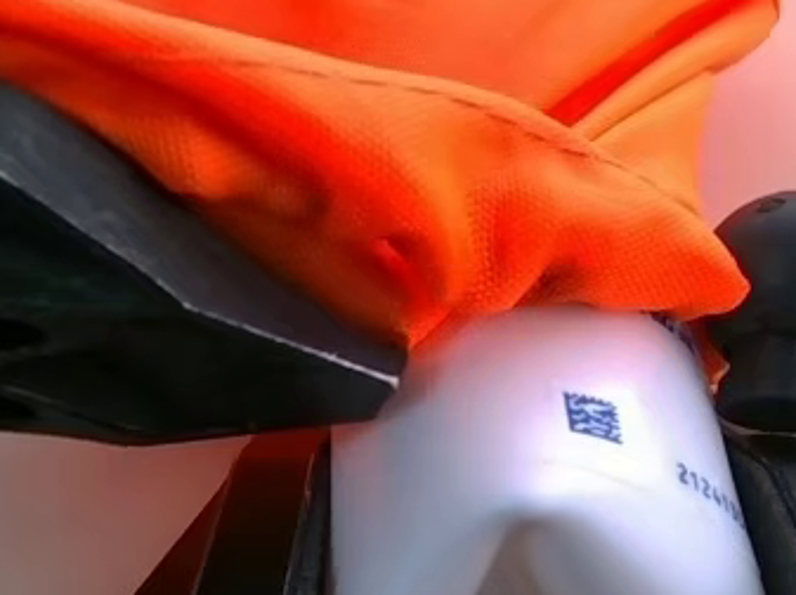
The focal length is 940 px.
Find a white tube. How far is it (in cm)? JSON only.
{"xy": [549, 565], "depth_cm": 6.2}
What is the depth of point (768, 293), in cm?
7.6
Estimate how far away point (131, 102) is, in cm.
5.6
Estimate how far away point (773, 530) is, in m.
0.071
